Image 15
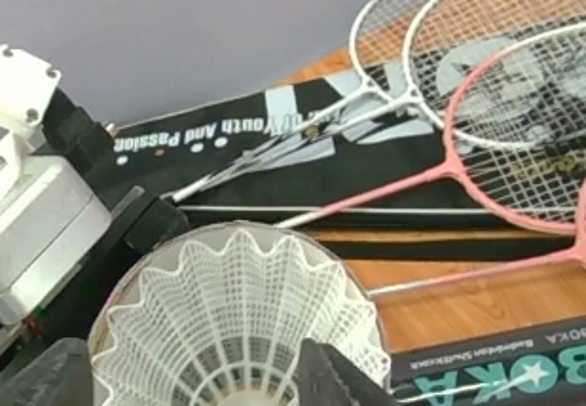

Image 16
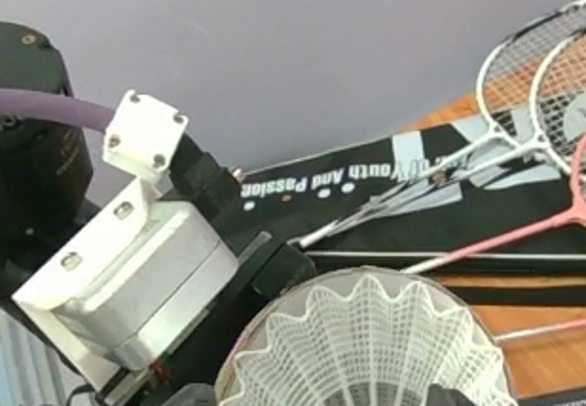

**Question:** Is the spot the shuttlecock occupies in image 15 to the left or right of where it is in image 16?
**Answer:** left

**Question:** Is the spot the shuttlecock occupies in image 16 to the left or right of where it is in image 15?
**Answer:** right

